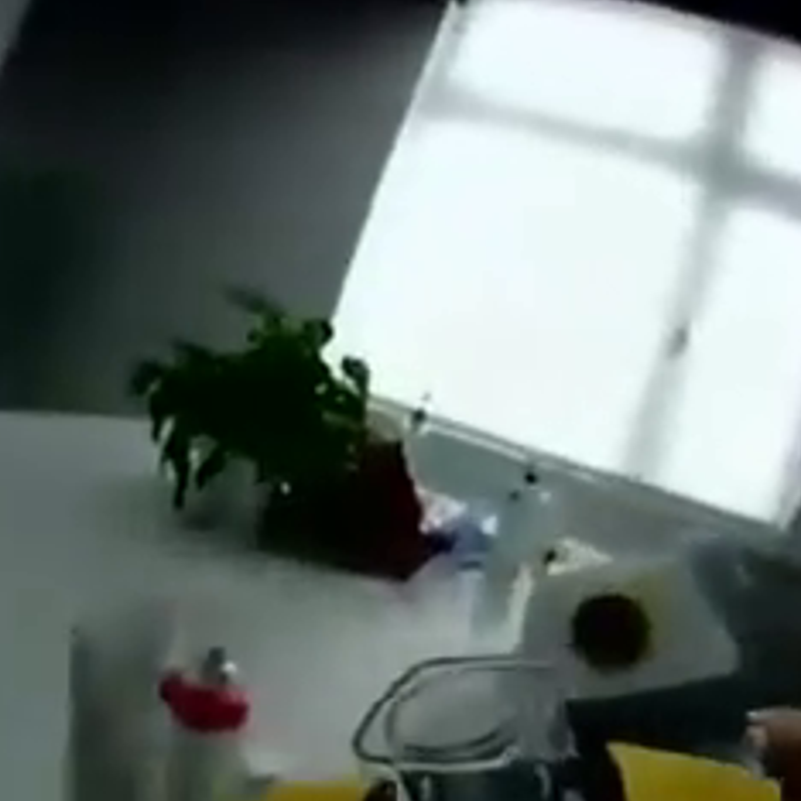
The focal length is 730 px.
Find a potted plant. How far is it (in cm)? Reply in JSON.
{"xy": [265, 409], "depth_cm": 99.5}
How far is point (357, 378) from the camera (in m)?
1.200
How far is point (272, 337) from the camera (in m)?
1.083
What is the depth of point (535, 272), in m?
2.516
